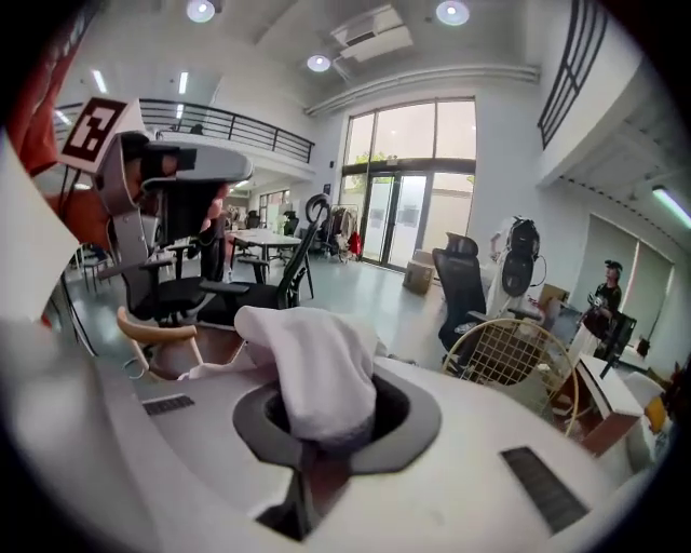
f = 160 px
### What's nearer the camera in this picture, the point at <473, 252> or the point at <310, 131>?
the point at <473, 252>

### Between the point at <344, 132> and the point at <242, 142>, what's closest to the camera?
the point at <242, 142>

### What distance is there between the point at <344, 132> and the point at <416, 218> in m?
3.56 metres

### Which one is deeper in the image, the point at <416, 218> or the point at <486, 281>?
the point at <416, 218>

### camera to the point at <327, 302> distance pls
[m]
2.32 metres

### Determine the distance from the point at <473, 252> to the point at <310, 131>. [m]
6.39 metres

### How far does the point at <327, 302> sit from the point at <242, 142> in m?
4.95 metres

